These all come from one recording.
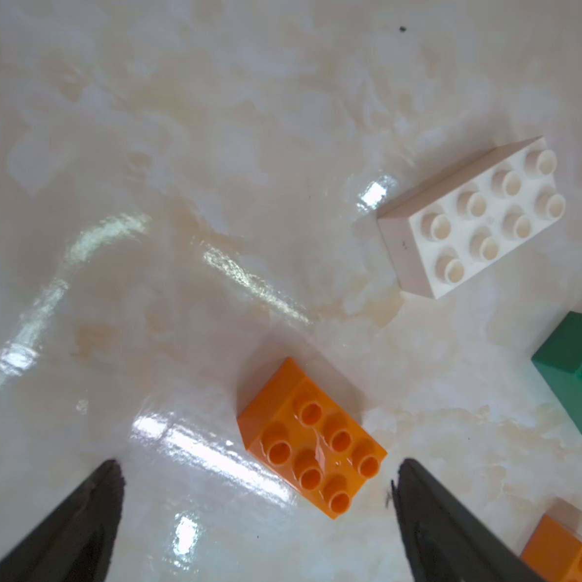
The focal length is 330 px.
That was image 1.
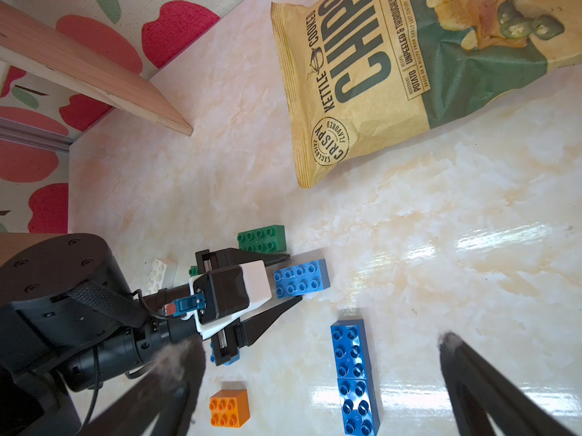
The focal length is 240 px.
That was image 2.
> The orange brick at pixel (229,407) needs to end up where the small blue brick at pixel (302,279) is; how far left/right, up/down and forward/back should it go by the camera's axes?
0.094 m right / 0.160 m up / 0.034 m back
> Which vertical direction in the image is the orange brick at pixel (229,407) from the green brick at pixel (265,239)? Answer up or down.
down
